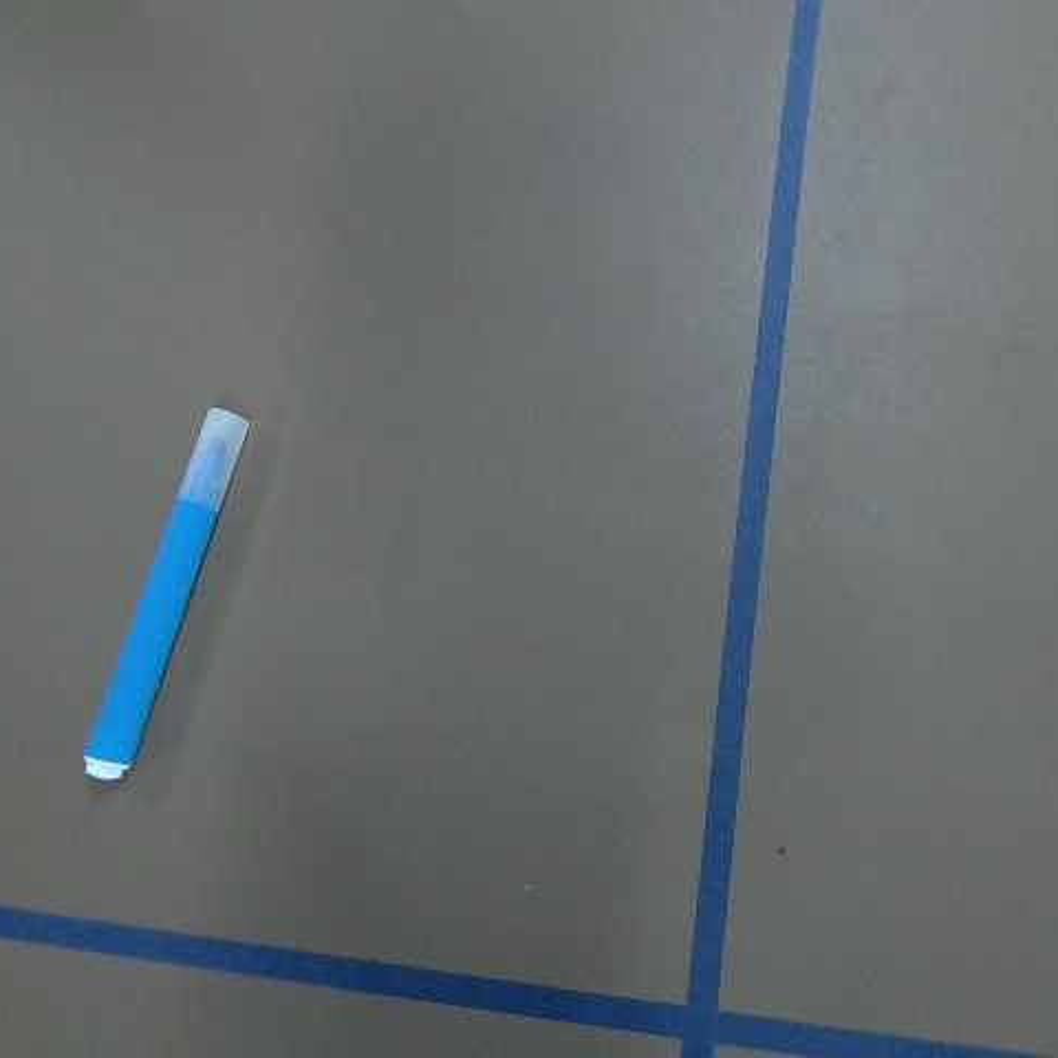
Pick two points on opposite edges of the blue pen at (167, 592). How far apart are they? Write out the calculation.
Physical size ≈ 13.4 cm
Opposite edges: (101, 779), (232, 412)
Size in the image = sqrt((232 - 101)^2 + (779 - 412)^2) = 390 px
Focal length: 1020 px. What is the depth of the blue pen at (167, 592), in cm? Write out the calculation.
Distance = focal length * physical size / size in the image = 1020 * 13.4 / 390 = 35.0 cm
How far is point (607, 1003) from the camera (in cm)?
32.9
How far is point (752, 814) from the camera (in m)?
0.34
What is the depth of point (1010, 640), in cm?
35.1
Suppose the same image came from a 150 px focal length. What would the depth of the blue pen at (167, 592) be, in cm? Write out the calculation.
Distance = focal length * physical size / size in the image = 150 * 13.4 / 390 = 5.2 cm
